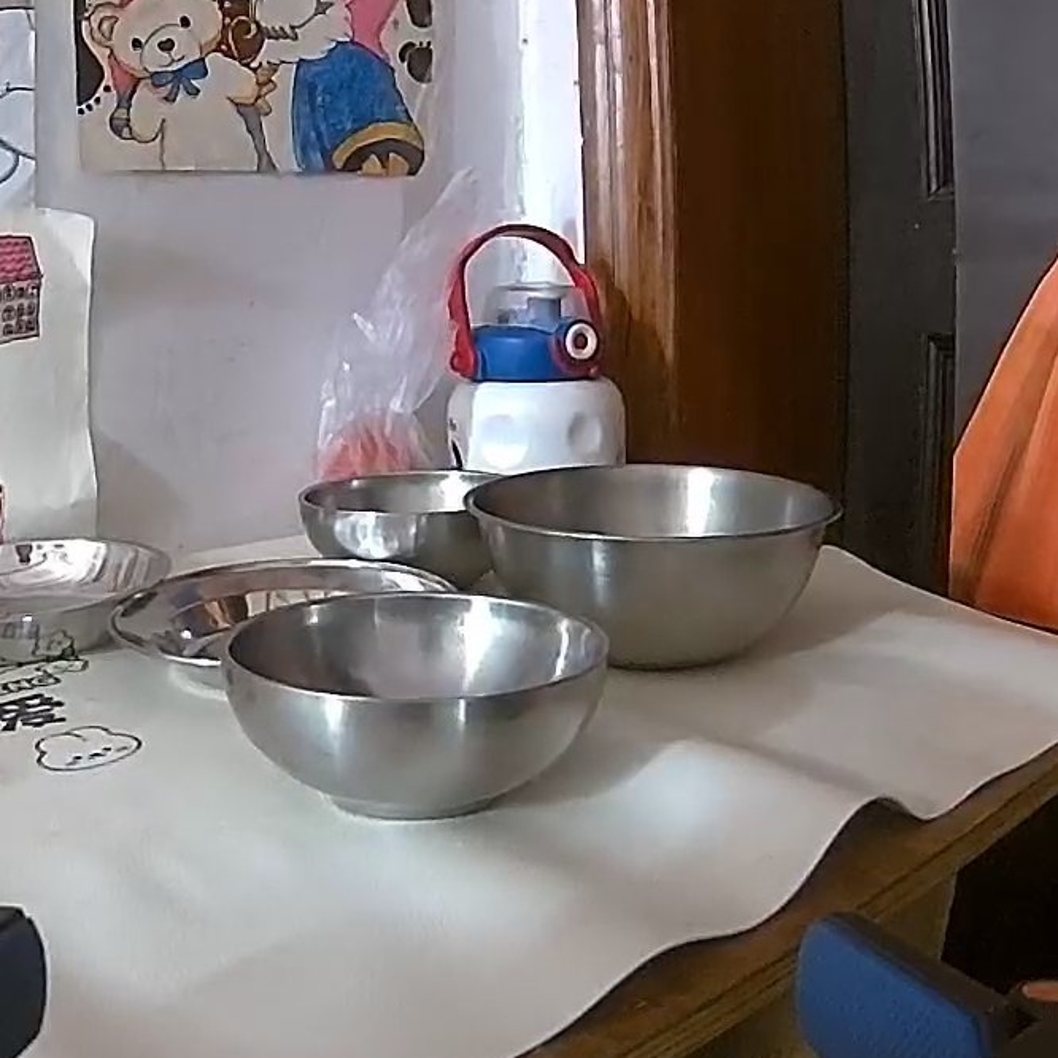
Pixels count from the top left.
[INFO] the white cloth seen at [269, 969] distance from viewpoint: 29.6 cm
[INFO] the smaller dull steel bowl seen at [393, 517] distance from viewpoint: 59.8 cm
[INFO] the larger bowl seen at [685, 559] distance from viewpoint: 47.1 cm
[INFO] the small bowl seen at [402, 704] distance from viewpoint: 34.5 cm
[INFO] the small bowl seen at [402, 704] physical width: 11.4 cm
